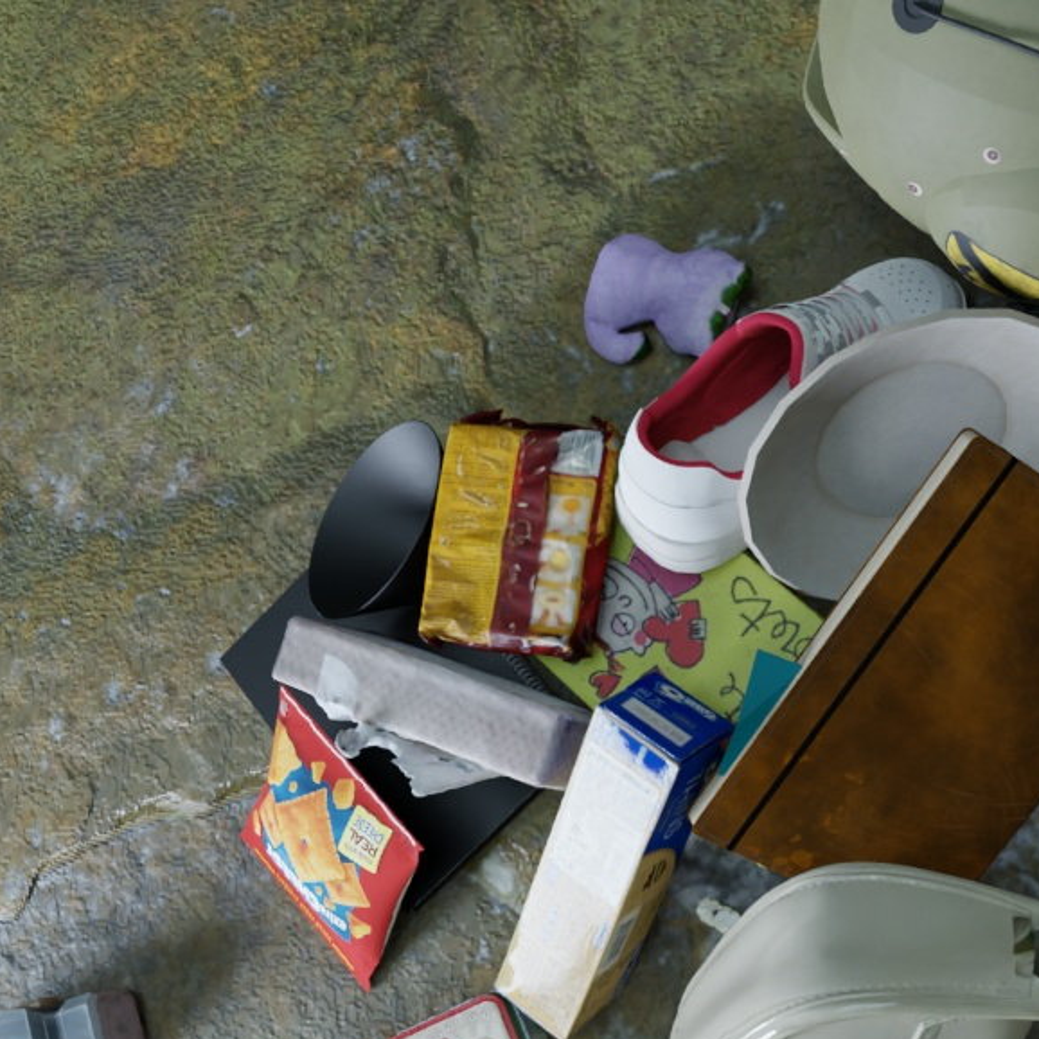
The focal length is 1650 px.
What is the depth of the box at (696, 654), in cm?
89.6
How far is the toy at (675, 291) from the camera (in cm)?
96.0
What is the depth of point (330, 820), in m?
0.926
